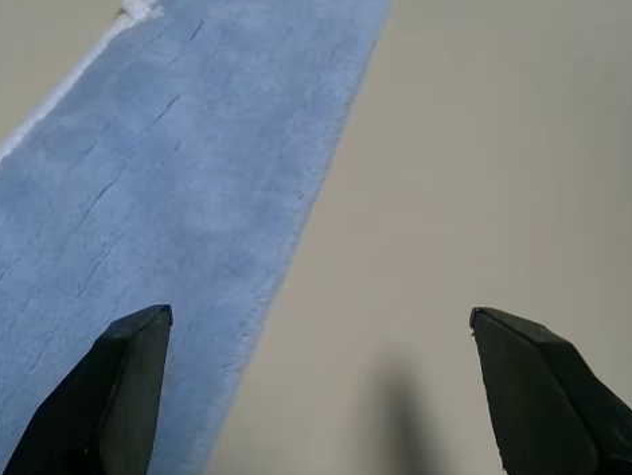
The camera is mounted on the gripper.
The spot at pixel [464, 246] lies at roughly 0.188 m from the camera.
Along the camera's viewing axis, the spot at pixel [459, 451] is 0.144 m out.
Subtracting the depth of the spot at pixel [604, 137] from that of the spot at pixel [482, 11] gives 0.050 m.
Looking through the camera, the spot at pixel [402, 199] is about 0.197 m away.
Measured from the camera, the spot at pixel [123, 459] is 0.081 m away.
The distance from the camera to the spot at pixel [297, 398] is 0.146 m.
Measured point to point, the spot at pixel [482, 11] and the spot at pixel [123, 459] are 0.281 m apart.
